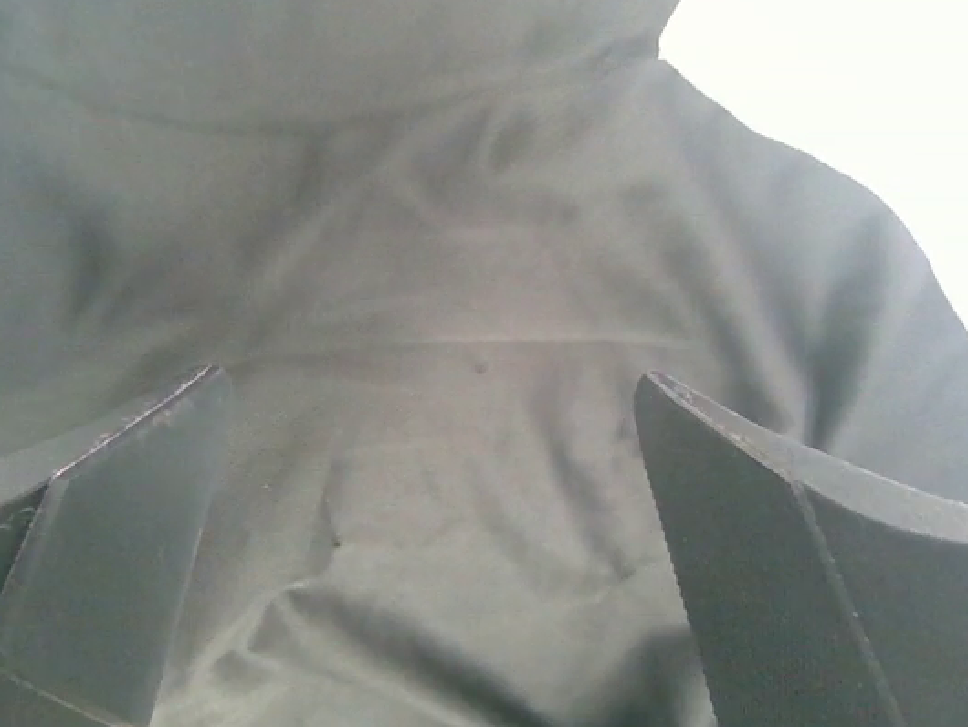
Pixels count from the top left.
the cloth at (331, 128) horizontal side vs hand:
Left.
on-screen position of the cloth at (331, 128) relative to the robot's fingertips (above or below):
Above.
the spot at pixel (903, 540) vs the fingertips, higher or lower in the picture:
Lower.
